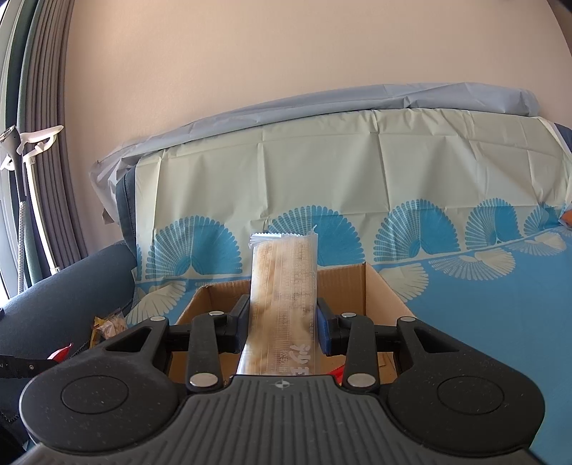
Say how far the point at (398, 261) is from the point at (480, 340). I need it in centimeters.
33.2 cm.

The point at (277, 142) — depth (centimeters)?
68.7 cm.

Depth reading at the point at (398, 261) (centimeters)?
64.2 cm.

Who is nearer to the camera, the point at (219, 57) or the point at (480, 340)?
The point at (480, 340).

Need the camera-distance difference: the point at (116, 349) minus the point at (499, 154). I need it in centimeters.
-56.3 cm.

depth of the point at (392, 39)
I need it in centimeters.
71.7 cm.

